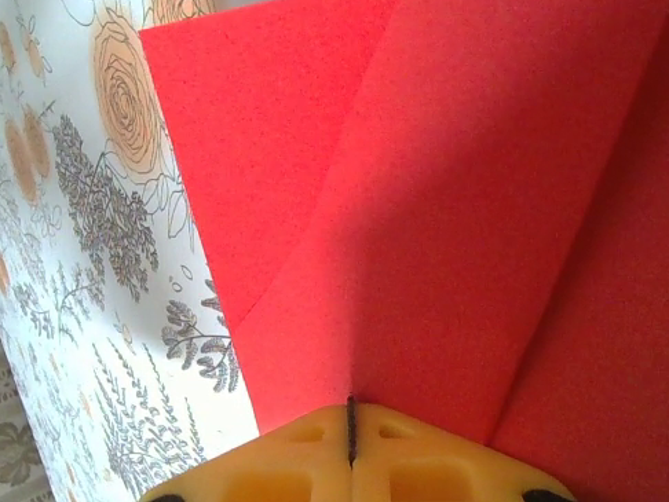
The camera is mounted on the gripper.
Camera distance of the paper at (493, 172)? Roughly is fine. 60 mm
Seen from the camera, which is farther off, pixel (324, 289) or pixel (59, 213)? pixel (59, 213)
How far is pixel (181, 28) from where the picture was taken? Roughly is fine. 80 mm
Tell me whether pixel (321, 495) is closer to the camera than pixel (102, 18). yes
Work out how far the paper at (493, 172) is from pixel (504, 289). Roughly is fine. 14 mm
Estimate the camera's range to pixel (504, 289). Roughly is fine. 64 mm
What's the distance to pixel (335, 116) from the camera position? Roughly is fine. 74 mm
